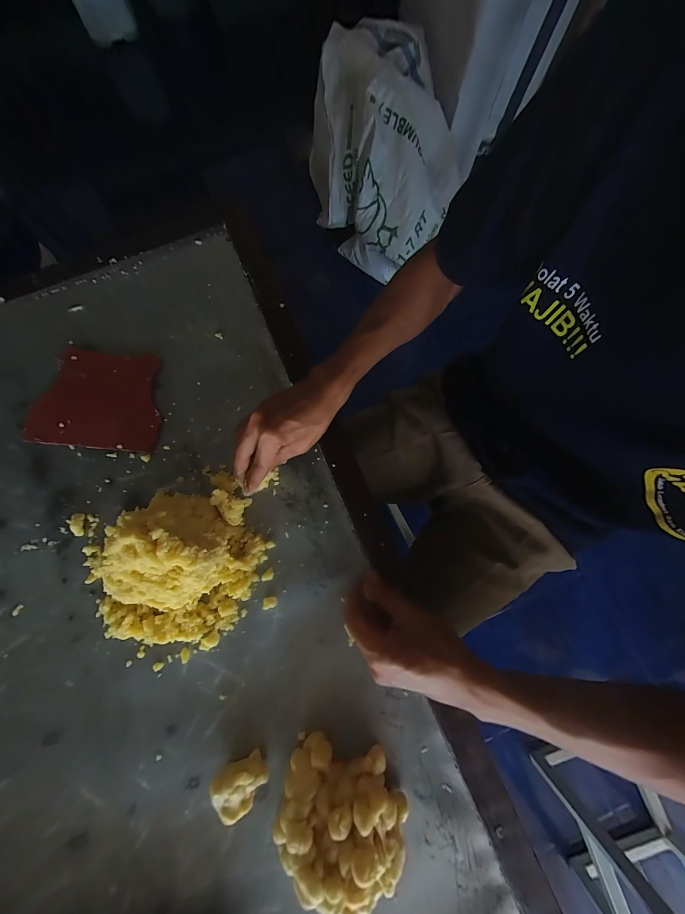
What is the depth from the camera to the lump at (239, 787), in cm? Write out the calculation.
Edge pixels: (213, 807), (267, 763)
Actual span across the view ≈ 7.0 cm
Apparent span = √((267 - 213)² + (807 - 763)²) = 70 px
Focal length ≈ 300 px
Depth = focal length · actual span / apparent span = 300 · 7.0 / 70 = 30.0 cm
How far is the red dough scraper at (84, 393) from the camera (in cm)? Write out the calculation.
Edge pixels: (25, 421), (161, 420)
Actual span across the view ≈ 18.6 cm
Apparent span = √((161 - 25)² + (421 - 420)²) = 136 px
Depth = focal length · actual span / apparent span = 300 · 18.6 / 136 = 41.0 cm
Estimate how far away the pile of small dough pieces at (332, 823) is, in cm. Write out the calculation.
Edge pixels: (320, 731), (320, 913)
Actual span across the view ≈ 17.4 cm
Apparent span = 913 - 731 = 182 px
Depth = focal length · actual span / apparent span = 300 · 17.4 / 182 = 28.7 cm
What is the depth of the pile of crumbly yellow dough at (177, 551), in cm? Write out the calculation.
Edge pixels: (85, 548), (270, 548)
Actual span across the view ≈ 19.5 cm
Apparent span = 270 - 85 = 185 px
Depth = focal length · actual span / apparent span = 300 · 19.5 / 185 = 31.6 cm
